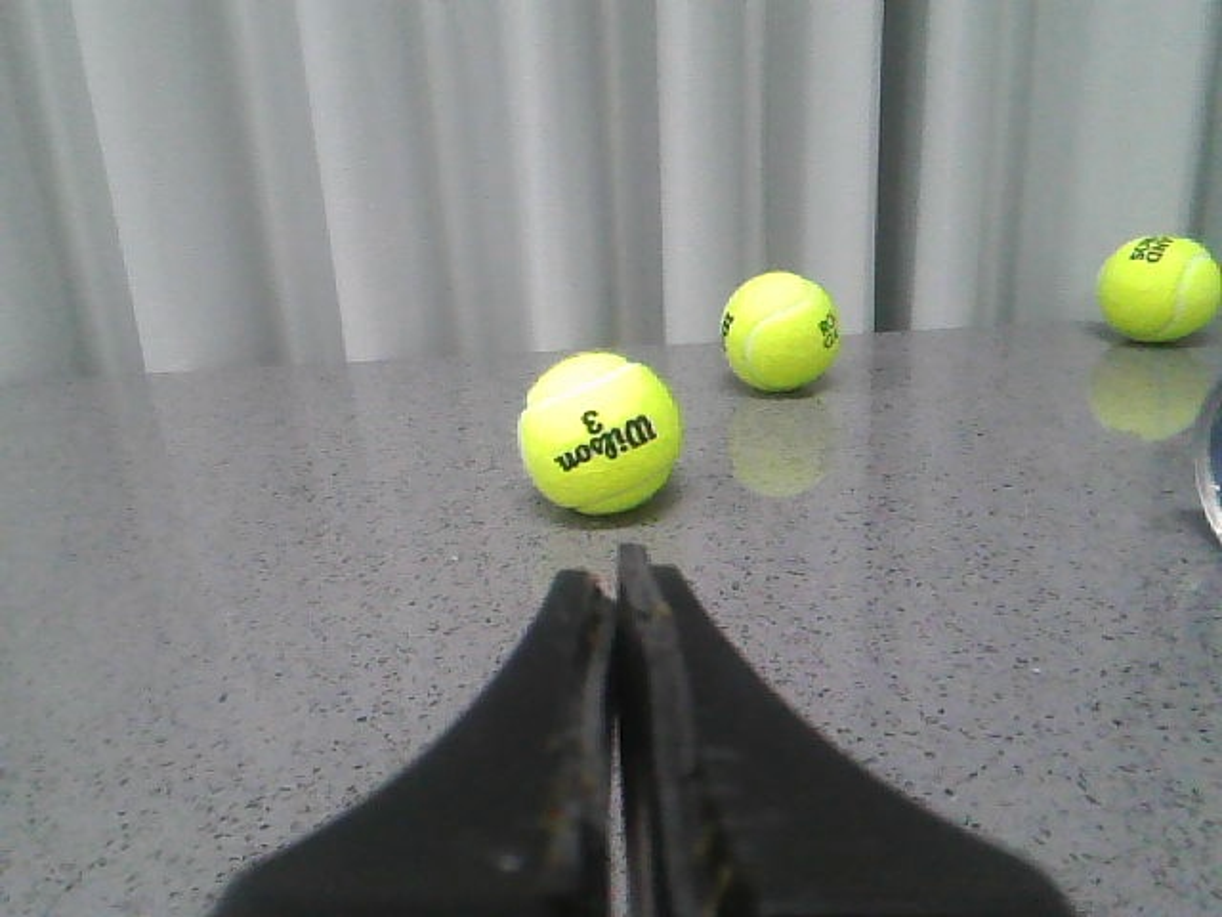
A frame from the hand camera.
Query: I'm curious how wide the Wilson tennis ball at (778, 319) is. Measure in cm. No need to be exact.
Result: 6
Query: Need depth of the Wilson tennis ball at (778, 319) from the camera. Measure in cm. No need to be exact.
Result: 51
